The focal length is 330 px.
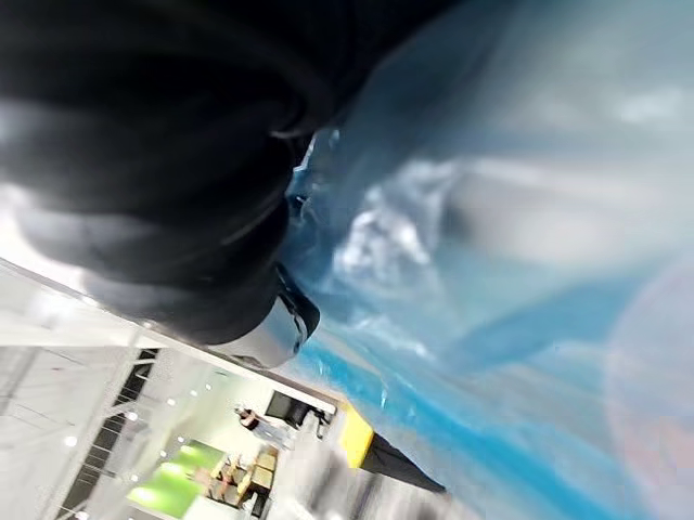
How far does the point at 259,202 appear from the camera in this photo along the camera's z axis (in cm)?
5.7

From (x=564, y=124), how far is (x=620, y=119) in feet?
0.035

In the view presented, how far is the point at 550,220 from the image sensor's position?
3.20 inches

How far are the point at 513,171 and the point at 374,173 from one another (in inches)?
1.28

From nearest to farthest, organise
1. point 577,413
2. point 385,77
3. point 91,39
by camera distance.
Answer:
point 91,39, point 385,77, point 577,413

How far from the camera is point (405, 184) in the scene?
8.5 cm

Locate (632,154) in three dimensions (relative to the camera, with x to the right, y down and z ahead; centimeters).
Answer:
(6.3, -2.6, 6.9)

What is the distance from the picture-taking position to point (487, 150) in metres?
0.074

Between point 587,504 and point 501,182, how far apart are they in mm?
126

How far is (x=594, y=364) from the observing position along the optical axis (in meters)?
0.095

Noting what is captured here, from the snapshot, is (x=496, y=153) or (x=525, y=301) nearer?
(x=496, y=153)

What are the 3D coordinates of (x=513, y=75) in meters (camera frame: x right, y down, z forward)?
(0.035, -0.040, 0.065)

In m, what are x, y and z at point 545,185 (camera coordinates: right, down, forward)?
(0.049, -0.021, 0.077)

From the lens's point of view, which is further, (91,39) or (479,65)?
(479,65)

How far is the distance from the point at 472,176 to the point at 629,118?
1.23 inches

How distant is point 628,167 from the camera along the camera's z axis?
0.071 m

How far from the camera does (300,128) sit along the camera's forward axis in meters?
0.062

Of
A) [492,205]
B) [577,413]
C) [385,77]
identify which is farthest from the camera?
[577,413]

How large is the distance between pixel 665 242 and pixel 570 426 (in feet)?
0.229

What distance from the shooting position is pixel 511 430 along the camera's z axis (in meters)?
0.125

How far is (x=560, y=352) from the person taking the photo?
0.099 m

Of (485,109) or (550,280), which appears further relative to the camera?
(550,280)

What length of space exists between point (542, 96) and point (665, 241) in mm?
44
